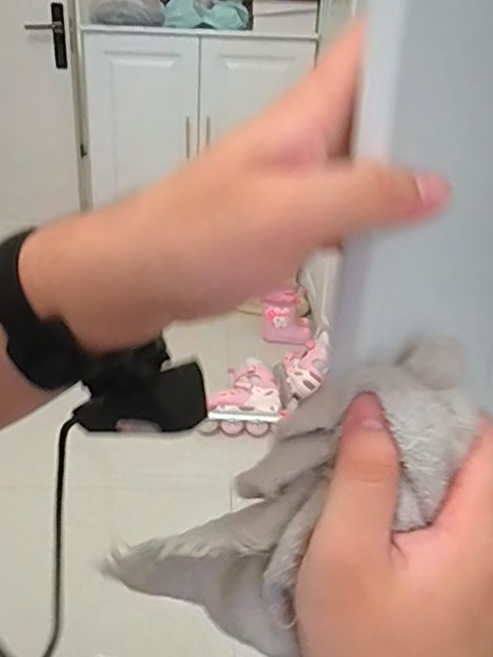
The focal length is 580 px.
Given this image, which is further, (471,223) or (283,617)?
(471,223)

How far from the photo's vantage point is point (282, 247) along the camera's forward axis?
0.200m

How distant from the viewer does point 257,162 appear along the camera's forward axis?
195mm

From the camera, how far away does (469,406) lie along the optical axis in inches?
9.14

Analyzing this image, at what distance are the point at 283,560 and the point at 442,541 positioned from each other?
6.4 centimetres

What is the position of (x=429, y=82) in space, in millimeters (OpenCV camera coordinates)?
(163, -220, 517)

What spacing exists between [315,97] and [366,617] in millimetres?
181

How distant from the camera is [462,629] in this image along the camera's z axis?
0.665 feet

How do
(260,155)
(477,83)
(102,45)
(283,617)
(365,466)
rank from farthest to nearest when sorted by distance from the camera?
(102,45) → (477,83) → (283,617) → (365,466) → (260,155)

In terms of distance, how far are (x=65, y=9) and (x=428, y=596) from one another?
2.320 metres

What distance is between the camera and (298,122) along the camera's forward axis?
202 millimetres

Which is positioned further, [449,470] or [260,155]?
[449,470]

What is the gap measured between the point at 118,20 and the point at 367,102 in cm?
191.8

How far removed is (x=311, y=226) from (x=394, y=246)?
1.340 ft

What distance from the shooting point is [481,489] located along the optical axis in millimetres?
221

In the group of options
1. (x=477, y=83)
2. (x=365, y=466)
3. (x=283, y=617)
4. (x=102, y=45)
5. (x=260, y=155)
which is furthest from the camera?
(x=102, y=45)

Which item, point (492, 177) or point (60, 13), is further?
point (60, 13)

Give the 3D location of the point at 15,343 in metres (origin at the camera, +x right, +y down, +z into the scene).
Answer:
(-0.100, 0.007, 0.251)

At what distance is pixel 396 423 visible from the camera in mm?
219

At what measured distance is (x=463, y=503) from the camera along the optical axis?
0.723 feet

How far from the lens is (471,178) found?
546 millimetres

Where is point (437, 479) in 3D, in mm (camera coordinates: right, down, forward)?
(70, 55, 218)

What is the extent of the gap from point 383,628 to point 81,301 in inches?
6.35
